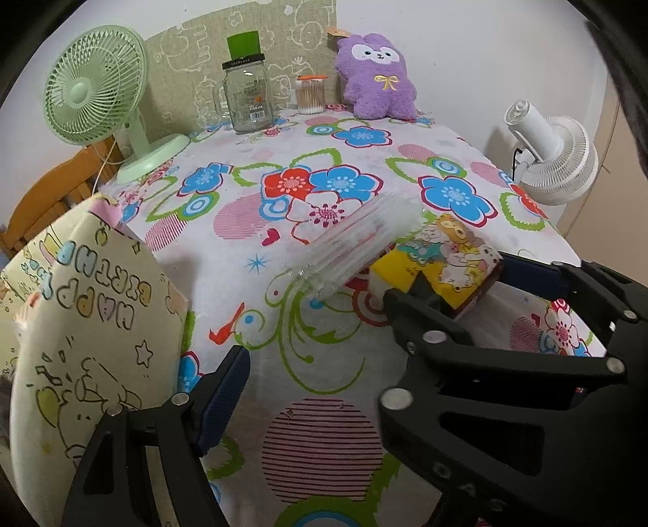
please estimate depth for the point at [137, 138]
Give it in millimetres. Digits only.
310
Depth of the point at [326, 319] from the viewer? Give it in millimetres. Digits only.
142
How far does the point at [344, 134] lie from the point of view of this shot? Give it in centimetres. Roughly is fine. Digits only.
31
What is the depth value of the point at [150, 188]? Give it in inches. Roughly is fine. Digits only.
11
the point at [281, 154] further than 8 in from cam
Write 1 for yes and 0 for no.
1
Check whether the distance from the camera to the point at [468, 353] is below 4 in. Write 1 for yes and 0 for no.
1
